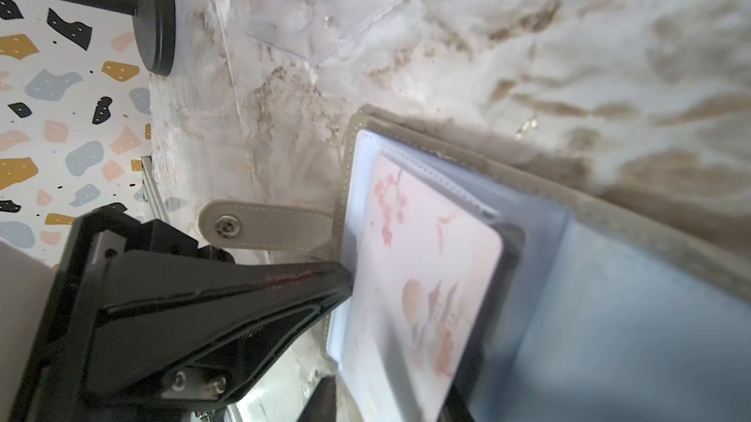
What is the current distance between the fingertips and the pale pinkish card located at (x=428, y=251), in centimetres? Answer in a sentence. The Euclidean distance from the gripper fingertips to the pale pinkish card located at (x=428, y=251) is 4.3 centimetres.
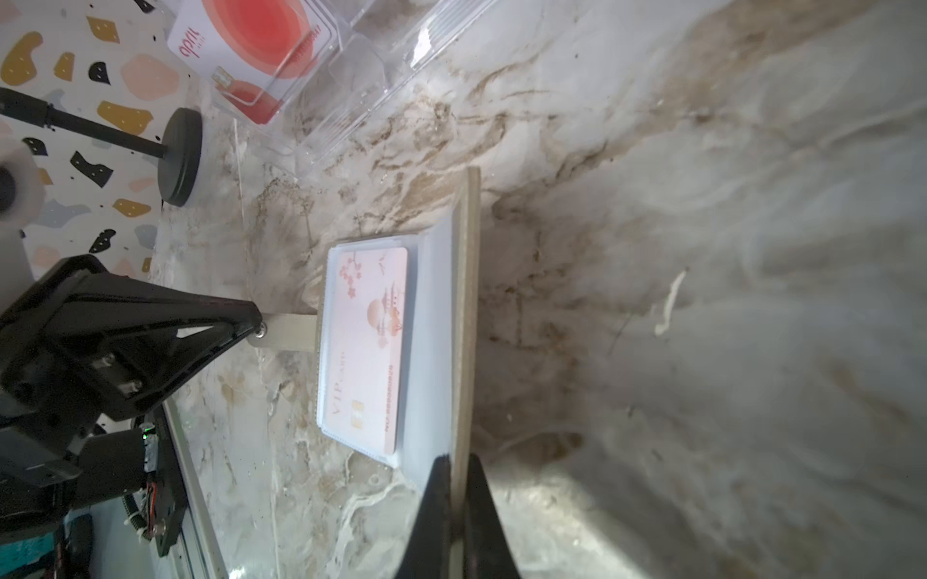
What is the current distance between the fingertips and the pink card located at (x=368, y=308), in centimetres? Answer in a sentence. The Euclidean distance from the gripper fingertips to the pink card located at (x=368, y=308) is 8.6 centimetres.
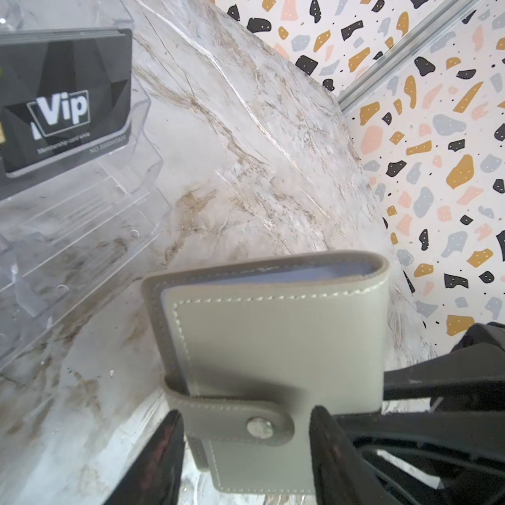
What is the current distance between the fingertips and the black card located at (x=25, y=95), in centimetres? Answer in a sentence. The Euclidean distance from the gripper fingertips to the black card located at (x=25, y=95) is 14.1 centimetres.
